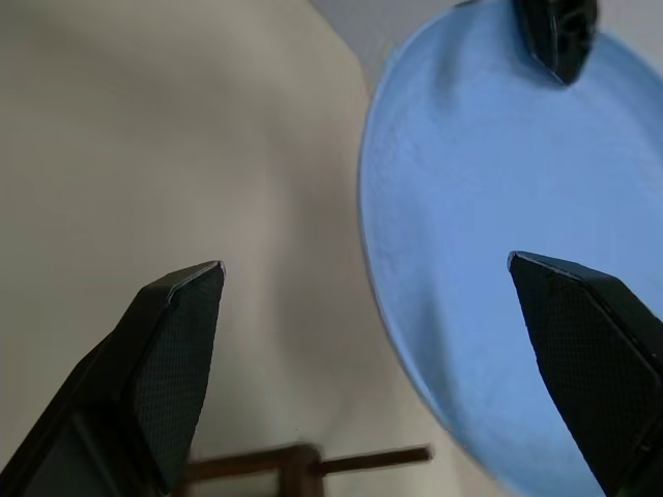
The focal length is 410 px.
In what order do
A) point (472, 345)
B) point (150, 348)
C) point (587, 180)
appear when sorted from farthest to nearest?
point (587, 180), point (472, 345), point (150, 348)

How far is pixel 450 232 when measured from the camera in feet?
0.476

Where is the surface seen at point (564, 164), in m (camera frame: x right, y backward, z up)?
(0.107, -0.182, 0.038)

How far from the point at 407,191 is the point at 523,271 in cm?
5.5

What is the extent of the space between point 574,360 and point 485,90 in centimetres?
13.2

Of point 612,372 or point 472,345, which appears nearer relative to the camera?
point 612,372

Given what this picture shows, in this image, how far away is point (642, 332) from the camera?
0.064 meters

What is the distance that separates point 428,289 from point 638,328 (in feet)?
0.225

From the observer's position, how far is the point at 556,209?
0.565ft

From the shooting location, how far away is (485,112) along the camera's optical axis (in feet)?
0.561

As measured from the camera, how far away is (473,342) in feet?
0.431

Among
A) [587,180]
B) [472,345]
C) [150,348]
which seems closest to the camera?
[150,348]

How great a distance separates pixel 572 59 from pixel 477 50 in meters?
0.052

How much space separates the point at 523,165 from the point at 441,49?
59 mm

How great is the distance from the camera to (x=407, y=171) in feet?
0.475

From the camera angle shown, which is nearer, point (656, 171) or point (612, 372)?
point (612, 372)

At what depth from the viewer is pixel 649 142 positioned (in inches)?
7.98

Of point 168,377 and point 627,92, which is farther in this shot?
point 627,92

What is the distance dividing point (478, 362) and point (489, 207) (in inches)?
2.41

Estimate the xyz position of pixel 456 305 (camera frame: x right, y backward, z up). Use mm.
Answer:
(43, -134, -19)

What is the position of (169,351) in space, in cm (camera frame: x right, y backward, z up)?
(-2.6, -6.9, -1.7)

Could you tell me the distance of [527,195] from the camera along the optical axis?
16.8 cm

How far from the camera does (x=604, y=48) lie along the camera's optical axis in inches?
7.77
